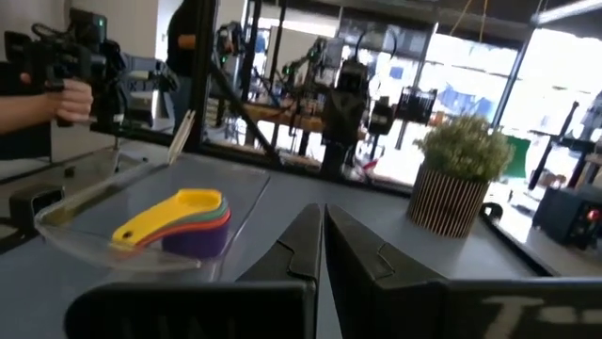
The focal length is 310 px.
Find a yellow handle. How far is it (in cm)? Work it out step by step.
Pixel: (193, 201)
Endpoints: (113, 236), (218, 191)
Apparent size = sqrt((218 - 113)^2 + (236 - 191)^2) = 114 px
Physical size ≈ 12.5 cm
Distance from the camera = focal length * physical size / apparent size = 310 * 12.5 / 114 = 34.0 cm
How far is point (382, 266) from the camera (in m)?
0.065
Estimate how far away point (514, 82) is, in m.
3.820
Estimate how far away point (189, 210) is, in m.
0.341
